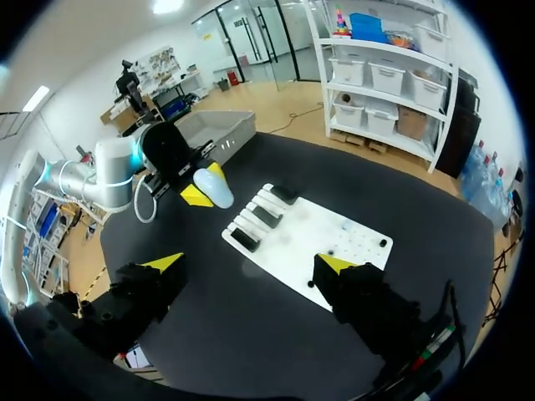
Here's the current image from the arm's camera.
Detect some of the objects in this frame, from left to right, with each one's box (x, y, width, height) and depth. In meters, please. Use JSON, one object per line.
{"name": "gray plastic bin", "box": [176, 111, 80, 54], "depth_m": 0.468}
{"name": "white plastic board", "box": [222, 184, 171, 128], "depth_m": 0.307}
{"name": "red fire extinguisher", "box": [227, 71, 12, 15], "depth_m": 3.723}
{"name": "white storage box", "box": [329, 54, 36, 32], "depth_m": 0.987}
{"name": "brown cardboard box", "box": [330, 130, 18, 13], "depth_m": 1.563}
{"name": "white storage box", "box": [334, 94, 30, 34], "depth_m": 1.327}
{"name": "white storage box", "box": [365, 100, 34, 35], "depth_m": 1.071}

